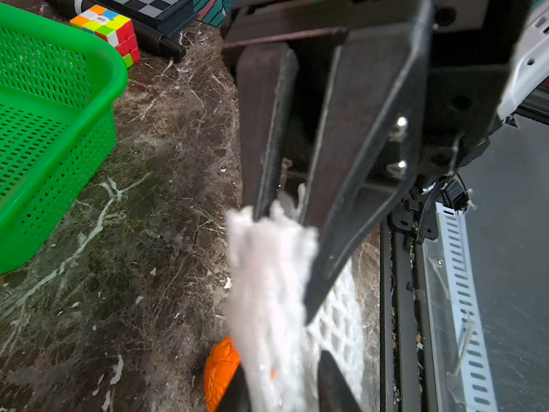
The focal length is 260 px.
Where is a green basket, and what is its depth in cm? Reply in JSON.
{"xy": [21, 82], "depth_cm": 32.7}
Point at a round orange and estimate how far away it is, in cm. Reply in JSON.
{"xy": [222, 364], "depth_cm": 20.1}
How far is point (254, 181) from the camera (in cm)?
8.2
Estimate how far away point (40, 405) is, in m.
0.211
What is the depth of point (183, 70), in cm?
44.5
